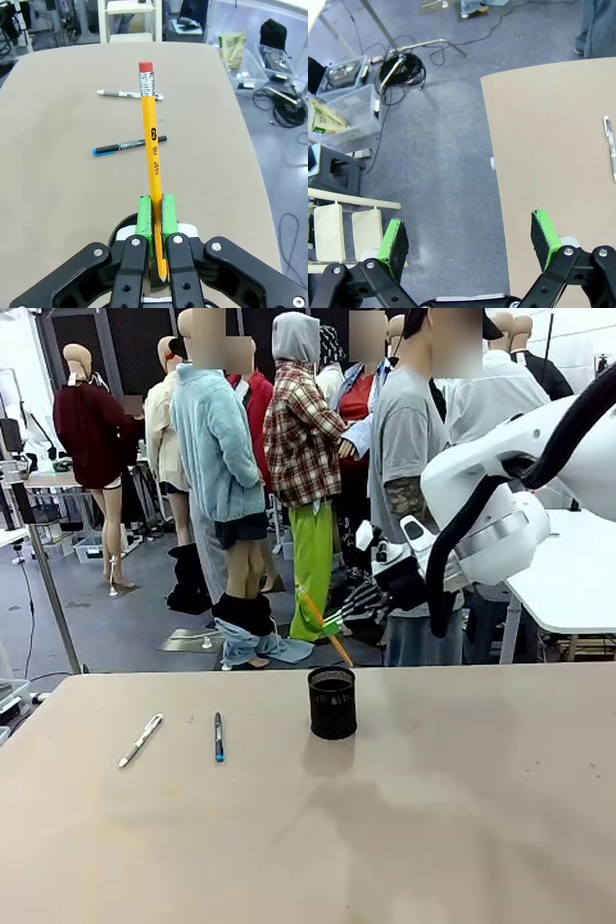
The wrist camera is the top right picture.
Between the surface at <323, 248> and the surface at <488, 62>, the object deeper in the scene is the surface at <488, 62>.
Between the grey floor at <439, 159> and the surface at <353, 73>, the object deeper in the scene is the surface at <353, 73>.
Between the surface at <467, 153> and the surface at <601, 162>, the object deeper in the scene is the surface at <467, 153>.
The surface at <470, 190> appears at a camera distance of 1.39 m.
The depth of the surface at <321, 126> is 1.54 m.
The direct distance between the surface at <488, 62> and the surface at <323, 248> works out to 1.66 m.
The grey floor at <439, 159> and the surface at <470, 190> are 0.29 m apart.
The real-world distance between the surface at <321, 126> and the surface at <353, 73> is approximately 0.59 m.
